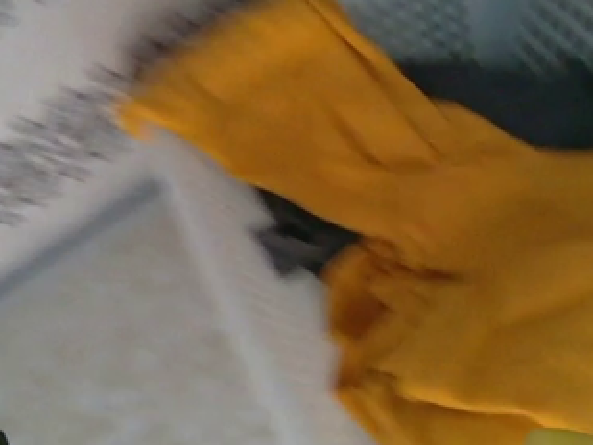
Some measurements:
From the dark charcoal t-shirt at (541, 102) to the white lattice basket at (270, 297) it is 18 cm.
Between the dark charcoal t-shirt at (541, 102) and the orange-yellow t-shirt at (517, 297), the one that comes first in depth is the orange-yellow t-shirt.
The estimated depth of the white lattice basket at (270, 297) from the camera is 33 cm.
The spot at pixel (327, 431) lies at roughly 28 cm from the camera.
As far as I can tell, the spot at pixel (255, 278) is 33 cm from the camera.
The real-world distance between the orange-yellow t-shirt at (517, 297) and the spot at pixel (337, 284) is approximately 12 cm.
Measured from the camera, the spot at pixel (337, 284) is 36 cm away.
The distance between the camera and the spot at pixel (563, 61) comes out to 37 cm.
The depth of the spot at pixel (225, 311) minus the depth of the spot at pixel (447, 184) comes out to -4 cm.
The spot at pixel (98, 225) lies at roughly 47 cm from the camera.
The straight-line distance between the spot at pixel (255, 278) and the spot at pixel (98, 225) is 19 cm.
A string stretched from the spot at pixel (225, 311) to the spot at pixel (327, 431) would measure 7 cm.
